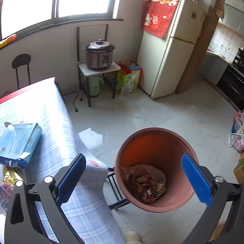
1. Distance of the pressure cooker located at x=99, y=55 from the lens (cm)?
approx. 93.3 centimetres
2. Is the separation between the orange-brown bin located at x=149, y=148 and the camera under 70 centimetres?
yes
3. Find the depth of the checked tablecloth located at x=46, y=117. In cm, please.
approx. 30.7 centimetres
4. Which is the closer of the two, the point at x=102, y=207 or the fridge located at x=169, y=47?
the point at x=102, y=207
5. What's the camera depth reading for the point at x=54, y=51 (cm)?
approx. 96.5 centimetres
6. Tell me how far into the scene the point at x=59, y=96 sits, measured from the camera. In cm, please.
approx. 39.5 centimetres
